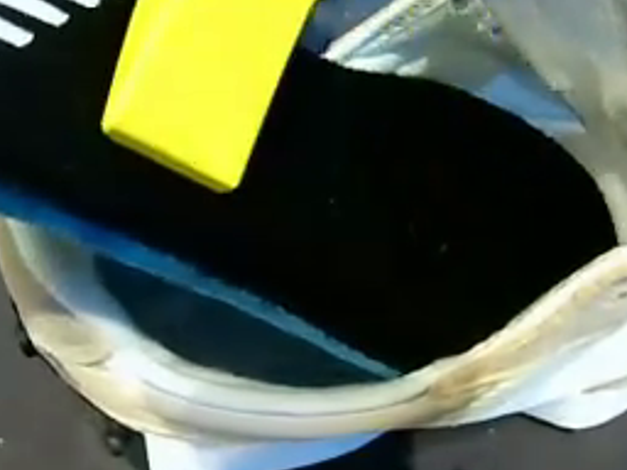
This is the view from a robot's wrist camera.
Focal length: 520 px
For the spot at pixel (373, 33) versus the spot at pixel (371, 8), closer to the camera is the spot at pixel (373, 33).
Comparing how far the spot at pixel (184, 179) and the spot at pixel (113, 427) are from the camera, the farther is the spot at pixel (113, 427).
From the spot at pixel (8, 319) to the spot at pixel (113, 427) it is 7.0 cm.
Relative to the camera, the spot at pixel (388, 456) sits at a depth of 16.8 cm.
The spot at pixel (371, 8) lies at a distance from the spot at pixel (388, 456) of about 24.1 cm.
